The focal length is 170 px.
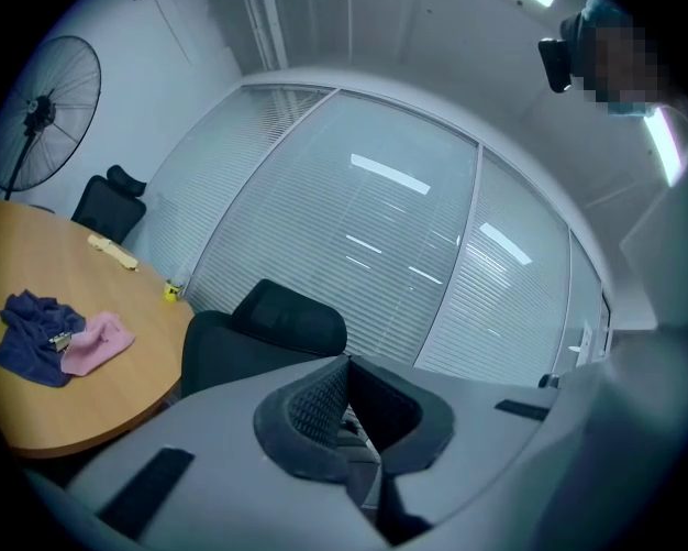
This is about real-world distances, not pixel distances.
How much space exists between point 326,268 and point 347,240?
153mm

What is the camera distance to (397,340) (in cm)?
64.5

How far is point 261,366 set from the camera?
402 mm

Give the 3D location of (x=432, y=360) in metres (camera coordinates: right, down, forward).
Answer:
(0.379, 0.365, 0.617)

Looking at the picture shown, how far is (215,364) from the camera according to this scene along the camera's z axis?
0.321 meters

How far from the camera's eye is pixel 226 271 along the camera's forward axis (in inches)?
26.69

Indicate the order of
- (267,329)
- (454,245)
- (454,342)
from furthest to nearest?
(454,245)
(454,342)
(267,329)

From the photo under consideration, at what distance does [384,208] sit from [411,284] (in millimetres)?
369

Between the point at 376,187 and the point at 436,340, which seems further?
the point at 376,187

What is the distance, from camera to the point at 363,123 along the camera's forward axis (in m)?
0.812

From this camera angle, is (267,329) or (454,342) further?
(454,342)

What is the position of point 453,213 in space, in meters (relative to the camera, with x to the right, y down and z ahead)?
(0.558, -0.316, 0.727)

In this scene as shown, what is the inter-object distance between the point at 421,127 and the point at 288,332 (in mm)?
1399

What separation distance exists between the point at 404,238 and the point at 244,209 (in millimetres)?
781

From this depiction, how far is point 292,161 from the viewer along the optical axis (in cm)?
76.1

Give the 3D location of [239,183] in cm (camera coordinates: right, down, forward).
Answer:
(-56.4, -49.5, 73.8)

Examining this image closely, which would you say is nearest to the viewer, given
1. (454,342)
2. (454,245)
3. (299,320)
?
(299,320)

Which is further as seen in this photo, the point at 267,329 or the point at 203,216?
the point at 203,216

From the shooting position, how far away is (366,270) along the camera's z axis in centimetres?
68.7

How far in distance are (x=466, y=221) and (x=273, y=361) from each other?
1010mm

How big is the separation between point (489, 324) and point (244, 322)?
3.309ft

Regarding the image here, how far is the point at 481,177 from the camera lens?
0.755 meters

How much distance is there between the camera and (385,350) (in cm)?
64.0
